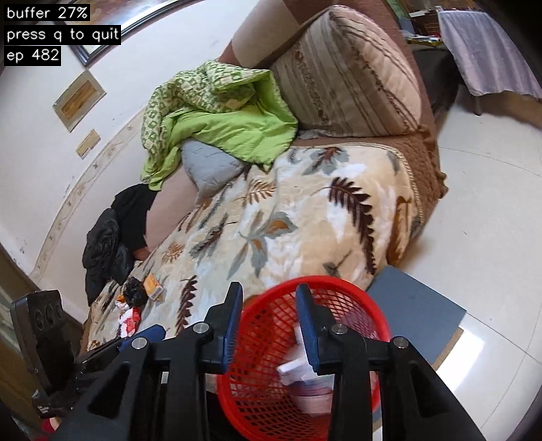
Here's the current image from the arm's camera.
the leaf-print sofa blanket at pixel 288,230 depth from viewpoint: 13.9 in.
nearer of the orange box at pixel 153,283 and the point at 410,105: The point at 410,105.
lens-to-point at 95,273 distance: 30.6 in.
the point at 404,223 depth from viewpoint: 13.9 in.
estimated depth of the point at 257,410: 7.5 in.
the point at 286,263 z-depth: 12.4 in.
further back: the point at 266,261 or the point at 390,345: The point at 266,261.
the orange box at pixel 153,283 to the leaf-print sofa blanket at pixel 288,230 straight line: 16.1 in.
